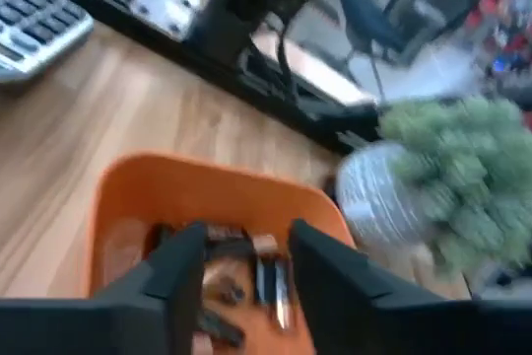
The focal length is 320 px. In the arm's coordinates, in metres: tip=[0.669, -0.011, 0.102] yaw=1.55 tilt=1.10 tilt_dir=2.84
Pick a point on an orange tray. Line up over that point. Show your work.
Orange tray: at (199, 187)
Where the gripper would land: (154, 313)
Error right in the image ≈ 0.005 m
Error up in the image ≈ 0.062 m
Image right, in the arm's axes = (cos(yaw), sin(yaw)) = (cos(1.55), sin(1.55)) = (0.021, 1.000)
Image up, in the arm's axes = (-sin(yaw), cos(yaw)) = (-1.000, 0.021)
Move = error right * image right + error up * image up = 0.005 * (0.021, 1.000) + 0.062 * (-1.000, 0.021) = (-0.062, 0.006) m
Goal = tip + move = (0.669, -0.011) + (-0.062, 0.006) = (0.607, -0.005) m
Distance to move = sqrt((-0.062)^2 + 0.006^2) = 0.062 m
Lined up already (within 0.02 m)? 0.062 >= 0.02, so no
